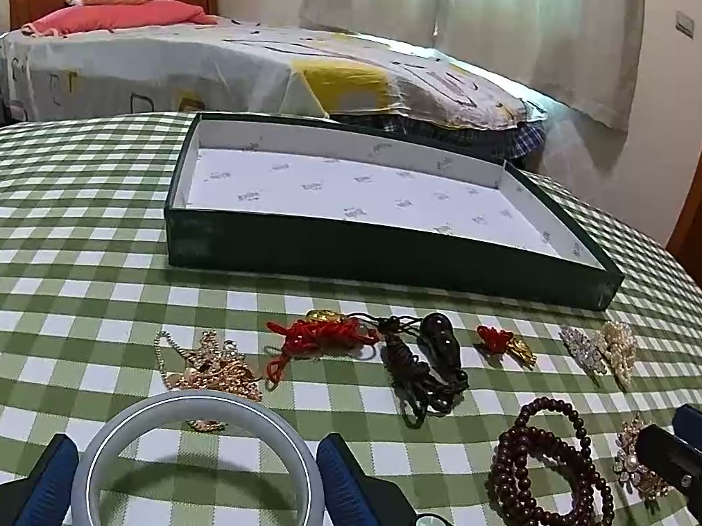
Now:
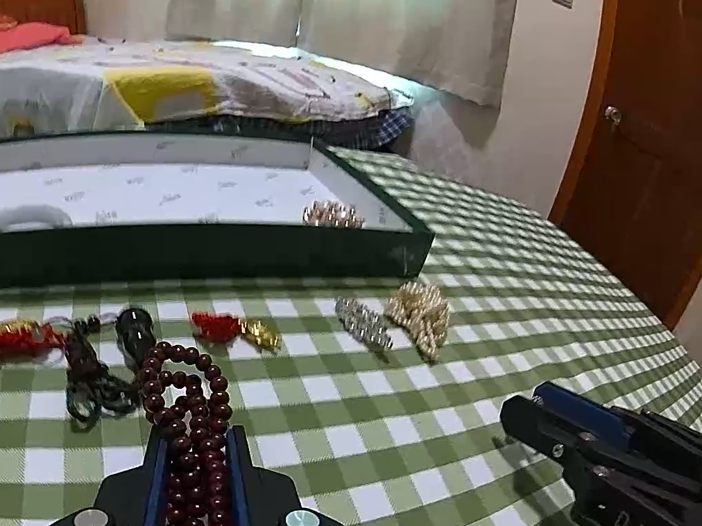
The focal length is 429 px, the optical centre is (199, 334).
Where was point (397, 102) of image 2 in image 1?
[532, 116]
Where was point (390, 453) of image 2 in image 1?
[610, 462]
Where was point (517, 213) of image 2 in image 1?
[656, 254]
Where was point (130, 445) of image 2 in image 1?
[454, 443]
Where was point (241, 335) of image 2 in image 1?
[508, 349]
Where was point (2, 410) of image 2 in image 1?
[335, 402]
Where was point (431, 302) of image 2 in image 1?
[627, 339]
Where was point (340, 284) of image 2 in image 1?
[557, 311]
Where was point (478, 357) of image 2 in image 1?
[650, 391]
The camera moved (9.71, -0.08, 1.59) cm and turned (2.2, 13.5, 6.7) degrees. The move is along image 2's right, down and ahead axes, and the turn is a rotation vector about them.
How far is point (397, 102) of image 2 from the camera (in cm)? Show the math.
Same point in image 1: (532, 116)
Lens distortion: too large to triangulate
Depth by eye: about 133.6 cm
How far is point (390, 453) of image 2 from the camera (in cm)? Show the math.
Same point in image 1: (610, 462)
Lens distortion: too large to triangulate
Depth by eye: about 15.5 cm
